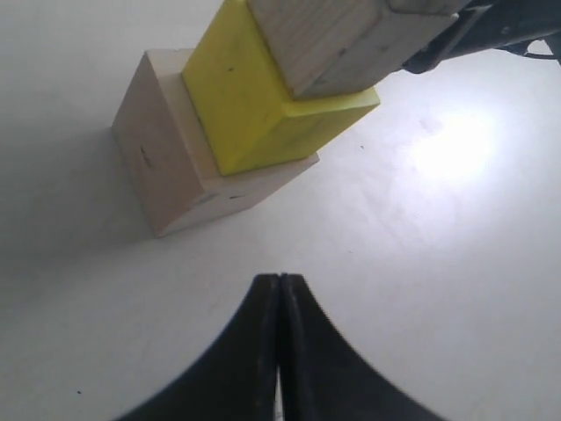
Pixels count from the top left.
The estimated depth of the spot at pixel <142, 369> from the camera is 23.9 cm.
The depth of the spot at pixel <153, 79> is 21.2 cm.
Between the spot at pixel <486, 345> and the spot at pixel <14, 233>, the lens is nearest to the spot at pixel <14, 233>.
As for the spot at pixel <350, 152> and the spot at pixel <134, 130>, the farther away is the spot at pixel <350, 152>.
